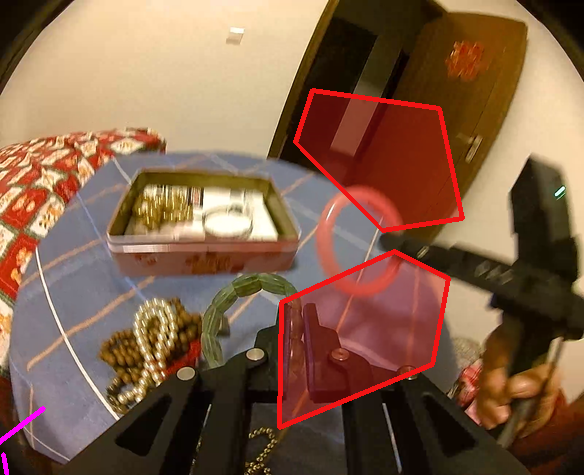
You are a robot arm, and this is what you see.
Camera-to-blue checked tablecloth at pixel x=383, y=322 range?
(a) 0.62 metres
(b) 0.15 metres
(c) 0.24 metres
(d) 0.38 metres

(c) 0.24 metres

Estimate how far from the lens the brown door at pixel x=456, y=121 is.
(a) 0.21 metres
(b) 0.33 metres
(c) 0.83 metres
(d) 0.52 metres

(c) 0.83 metres

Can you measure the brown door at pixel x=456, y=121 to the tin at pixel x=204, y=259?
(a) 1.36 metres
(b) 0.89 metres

(a) 1.36 metres

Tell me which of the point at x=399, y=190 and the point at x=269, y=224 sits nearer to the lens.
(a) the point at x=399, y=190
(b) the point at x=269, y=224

(b) the point at x=269, y=224

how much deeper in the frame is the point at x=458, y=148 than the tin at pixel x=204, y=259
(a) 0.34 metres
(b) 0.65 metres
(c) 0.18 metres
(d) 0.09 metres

(b) 0.65 metres

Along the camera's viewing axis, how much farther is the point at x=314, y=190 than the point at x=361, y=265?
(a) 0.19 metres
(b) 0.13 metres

(b) 0.13 metres

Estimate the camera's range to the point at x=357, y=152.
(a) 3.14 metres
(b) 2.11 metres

(a) 3.14 metres

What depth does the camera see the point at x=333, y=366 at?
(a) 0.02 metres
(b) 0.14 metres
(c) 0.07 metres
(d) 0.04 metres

(c) 0.07 metres

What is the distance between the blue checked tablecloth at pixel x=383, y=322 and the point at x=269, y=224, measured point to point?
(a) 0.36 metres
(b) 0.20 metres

(b) 0.20 metres

